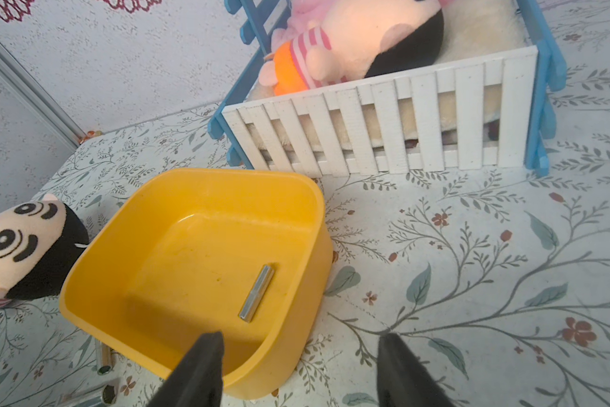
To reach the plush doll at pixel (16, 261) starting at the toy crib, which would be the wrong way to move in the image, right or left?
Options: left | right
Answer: right
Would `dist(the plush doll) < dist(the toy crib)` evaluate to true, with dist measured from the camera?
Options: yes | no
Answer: no
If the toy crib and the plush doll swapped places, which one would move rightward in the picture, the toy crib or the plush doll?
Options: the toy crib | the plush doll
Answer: the plush doll
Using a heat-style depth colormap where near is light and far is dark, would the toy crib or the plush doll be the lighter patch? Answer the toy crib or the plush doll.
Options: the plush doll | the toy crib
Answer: the toy crib
